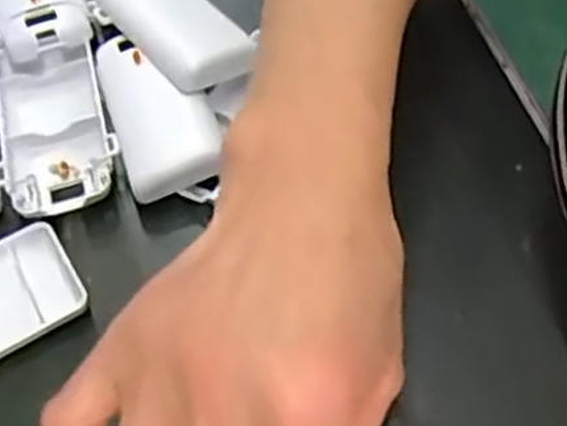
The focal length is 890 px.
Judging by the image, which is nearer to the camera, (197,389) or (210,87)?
(197,389)

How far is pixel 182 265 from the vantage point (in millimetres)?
251

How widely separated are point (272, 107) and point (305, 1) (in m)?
0.047

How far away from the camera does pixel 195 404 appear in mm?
221

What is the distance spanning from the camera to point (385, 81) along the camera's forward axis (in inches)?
10.84

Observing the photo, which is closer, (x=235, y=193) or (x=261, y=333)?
(x=261, y=333)

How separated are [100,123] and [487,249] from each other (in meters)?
0.181

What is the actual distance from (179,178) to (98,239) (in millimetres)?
44

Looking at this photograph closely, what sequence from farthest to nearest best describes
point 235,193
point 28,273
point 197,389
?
point 28,273
point 235,193
point 197,389

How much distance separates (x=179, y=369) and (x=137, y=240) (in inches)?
6.38

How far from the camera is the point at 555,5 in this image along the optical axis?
64.2cm

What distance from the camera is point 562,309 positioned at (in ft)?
1.201

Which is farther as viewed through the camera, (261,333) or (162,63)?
(162,63)

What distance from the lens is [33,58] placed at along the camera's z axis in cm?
41.6

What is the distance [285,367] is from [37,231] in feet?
0.627

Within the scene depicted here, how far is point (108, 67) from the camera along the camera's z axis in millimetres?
415

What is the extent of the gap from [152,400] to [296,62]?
0.370ft

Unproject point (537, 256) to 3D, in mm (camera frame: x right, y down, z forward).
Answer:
(108, 18, 372)

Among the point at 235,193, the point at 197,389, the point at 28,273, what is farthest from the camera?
the point at 28,273

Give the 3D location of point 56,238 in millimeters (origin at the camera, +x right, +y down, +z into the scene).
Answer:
(-94, 10, 375)

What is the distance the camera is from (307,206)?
25.1cm

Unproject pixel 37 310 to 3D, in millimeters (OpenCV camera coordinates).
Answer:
(-95, 37, 356)

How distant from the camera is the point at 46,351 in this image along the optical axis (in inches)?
14.20
